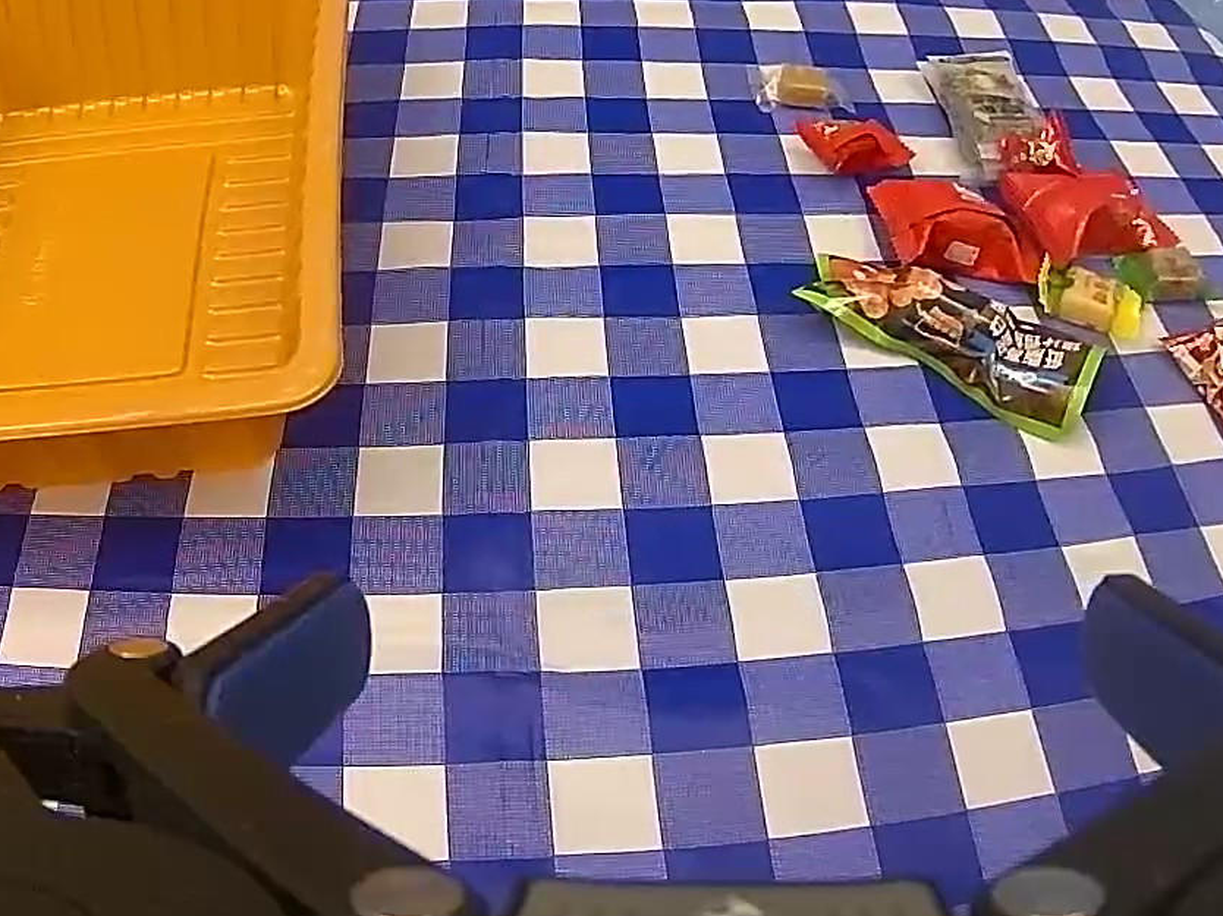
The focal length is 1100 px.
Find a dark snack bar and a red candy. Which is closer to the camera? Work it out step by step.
Dark snack bar: pixel (1022, 372), depth ~ 37.4 cm
Red candy: pixel (942, 227), depth ~ 41.6 cm
Depths: 37.4 < 41.6
Closer to the camera: dark snack bar
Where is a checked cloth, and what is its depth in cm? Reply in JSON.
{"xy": [722, 597], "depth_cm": 31.7}
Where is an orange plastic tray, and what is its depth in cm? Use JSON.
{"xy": [62, 254], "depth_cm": 37.5}
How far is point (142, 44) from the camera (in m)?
0.43
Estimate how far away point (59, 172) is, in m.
0.41
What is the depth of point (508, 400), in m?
0.36
